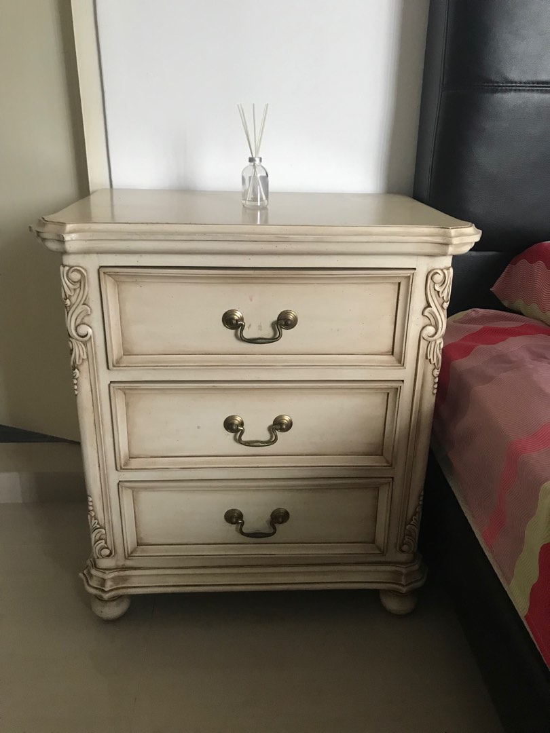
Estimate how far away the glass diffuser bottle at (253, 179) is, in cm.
103.4
